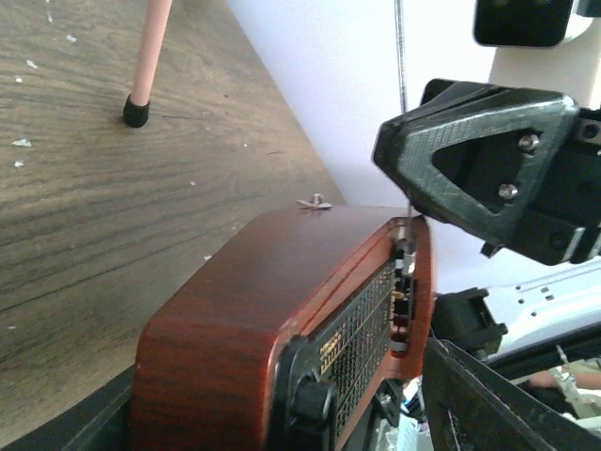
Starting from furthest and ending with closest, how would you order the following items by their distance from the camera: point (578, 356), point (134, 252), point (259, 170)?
point (578, 356) → point (259, 170) → point (134, 252)

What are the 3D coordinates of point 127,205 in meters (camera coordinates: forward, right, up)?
(0.266, -0.129, 0.017)

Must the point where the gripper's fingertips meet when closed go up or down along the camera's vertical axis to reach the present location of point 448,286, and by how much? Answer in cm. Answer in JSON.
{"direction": "down", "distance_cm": 8.5}

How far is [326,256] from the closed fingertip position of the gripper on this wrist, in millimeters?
28

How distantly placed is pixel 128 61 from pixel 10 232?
234 mm

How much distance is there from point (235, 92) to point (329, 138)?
0.942 ft

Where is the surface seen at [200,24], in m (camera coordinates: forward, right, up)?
(0.563, -0.160, 0.315)

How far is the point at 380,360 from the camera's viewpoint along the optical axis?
14.2 centimetres

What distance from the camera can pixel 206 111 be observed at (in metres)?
0.440

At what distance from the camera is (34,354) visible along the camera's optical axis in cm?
17.3

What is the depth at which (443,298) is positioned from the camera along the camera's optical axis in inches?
18.12

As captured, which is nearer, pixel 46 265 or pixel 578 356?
pixel 46 265

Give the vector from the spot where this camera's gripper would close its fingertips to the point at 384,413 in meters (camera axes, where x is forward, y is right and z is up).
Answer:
(0.322, 0.091, -0.177)

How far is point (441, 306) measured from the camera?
45.3 centimetres

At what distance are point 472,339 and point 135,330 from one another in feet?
1.194

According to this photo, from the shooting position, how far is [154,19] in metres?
0.234

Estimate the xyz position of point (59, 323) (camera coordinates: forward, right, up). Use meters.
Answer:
(0.188, -0.127, -0.049)

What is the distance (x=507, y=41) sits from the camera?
169 mm

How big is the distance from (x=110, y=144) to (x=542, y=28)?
28.2 cm

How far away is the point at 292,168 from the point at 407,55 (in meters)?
0.345

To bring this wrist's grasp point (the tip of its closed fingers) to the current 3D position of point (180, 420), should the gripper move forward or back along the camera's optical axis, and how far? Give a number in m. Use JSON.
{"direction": "back", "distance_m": 0.032}

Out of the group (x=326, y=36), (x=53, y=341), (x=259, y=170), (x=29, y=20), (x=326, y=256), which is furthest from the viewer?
(x=326, y=36)

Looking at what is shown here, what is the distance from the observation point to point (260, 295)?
7.8 centimetres

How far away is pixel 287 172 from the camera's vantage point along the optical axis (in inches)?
22.25

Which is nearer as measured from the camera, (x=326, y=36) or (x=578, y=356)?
(x=578, y=356)

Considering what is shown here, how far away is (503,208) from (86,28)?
0.370 m

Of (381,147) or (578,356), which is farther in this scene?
(578,356)
